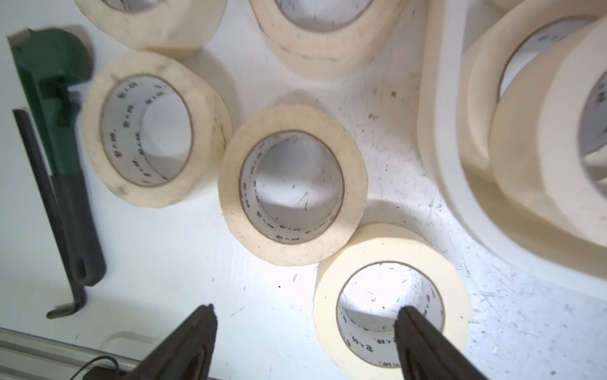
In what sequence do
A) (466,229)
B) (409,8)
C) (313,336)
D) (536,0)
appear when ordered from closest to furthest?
(466,229), (536,0), (409,8), (313,336)

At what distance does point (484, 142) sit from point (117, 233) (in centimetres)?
32.6

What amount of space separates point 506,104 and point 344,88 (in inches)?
4.27

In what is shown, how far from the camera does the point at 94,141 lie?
183 millimetres

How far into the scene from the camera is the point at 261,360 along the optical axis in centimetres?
22.4

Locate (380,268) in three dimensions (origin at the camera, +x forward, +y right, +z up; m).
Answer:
(0.202, 0.069, -0.066)

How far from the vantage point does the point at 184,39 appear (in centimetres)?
18.2

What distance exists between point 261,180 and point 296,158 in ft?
0.12

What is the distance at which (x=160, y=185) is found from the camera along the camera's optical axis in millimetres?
180

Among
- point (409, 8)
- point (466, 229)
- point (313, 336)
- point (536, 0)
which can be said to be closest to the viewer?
point (466, 229)

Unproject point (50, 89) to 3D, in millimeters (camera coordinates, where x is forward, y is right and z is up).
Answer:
(207, -229, 86)

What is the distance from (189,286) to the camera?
22.6 cm

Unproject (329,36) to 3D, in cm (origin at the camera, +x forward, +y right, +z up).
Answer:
(15.3, 1.8, 9.8)

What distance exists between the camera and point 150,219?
0.734 feet

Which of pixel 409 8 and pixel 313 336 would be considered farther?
pixel 313 336

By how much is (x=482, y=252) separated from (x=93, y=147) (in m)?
0.33

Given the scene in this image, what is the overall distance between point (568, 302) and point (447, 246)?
0.348 ft

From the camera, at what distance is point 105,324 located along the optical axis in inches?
9.54

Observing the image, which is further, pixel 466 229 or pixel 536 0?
pixel 536 0

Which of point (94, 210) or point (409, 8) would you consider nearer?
point (409, 8)

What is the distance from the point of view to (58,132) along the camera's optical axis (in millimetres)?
210

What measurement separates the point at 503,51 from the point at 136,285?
1.168ft

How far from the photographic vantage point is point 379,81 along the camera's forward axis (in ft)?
0.61
